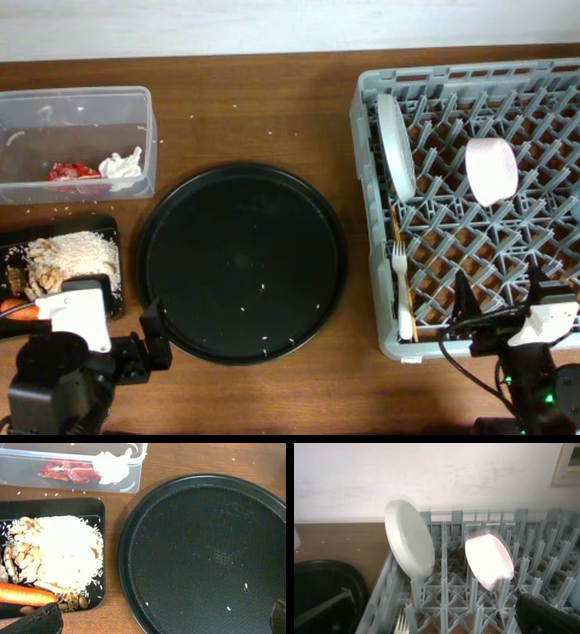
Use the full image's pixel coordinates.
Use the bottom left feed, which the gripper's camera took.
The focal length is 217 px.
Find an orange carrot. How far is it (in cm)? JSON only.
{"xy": [5, 591], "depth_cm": 29.7}
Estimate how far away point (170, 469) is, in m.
0.47
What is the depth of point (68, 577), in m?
0.34
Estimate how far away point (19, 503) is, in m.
0.36
